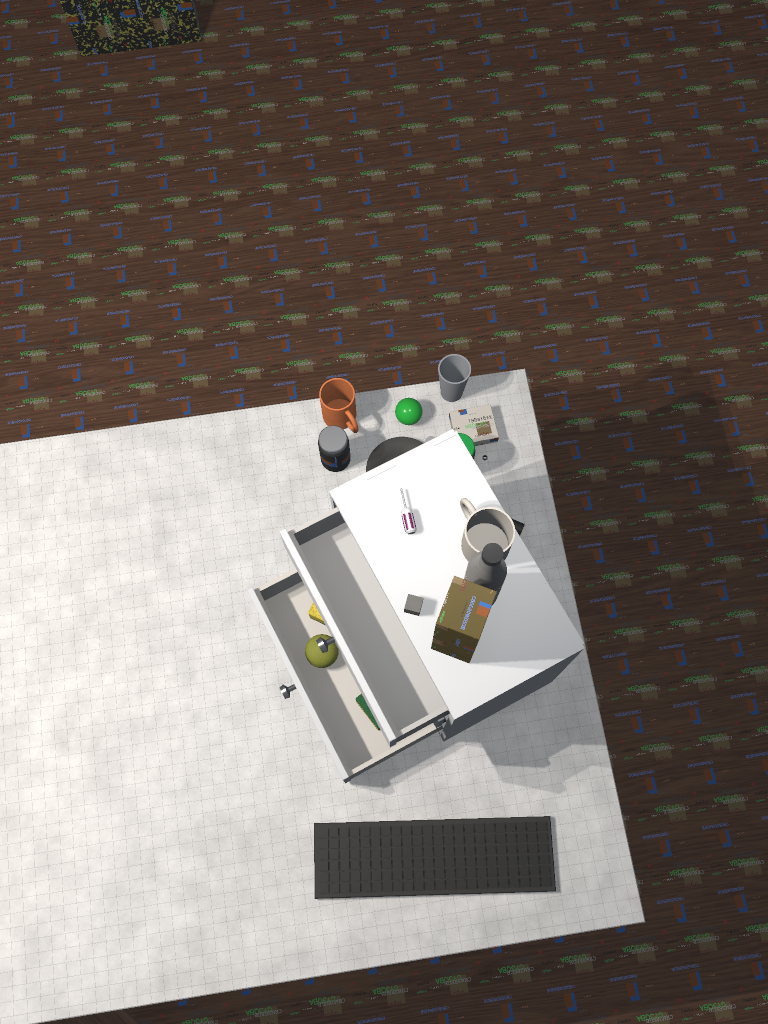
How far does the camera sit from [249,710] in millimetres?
1956

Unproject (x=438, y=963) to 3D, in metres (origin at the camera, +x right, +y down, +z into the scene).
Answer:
(0.133, 1.104, 2.505)

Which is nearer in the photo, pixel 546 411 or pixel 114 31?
pixel 546 411

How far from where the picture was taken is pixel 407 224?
124.33 inches

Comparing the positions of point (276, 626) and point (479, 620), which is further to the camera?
point (276, 626)

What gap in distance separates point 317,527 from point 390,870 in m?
0.638

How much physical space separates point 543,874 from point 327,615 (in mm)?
639

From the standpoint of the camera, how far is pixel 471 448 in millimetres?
2000

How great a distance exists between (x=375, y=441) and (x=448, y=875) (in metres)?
0.860

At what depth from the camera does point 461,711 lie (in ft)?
5.268

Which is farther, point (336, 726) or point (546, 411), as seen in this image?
point (546, 411)

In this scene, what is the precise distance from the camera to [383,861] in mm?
1853

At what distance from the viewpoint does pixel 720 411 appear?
2.956 metres

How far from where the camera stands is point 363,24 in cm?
339.9

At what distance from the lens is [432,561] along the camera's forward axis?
5.520 ft

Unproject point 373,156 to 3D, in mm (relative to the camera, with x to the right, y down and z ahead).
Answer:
(-33, -1123, 3237)

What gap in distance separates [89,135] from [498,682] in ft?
8.128
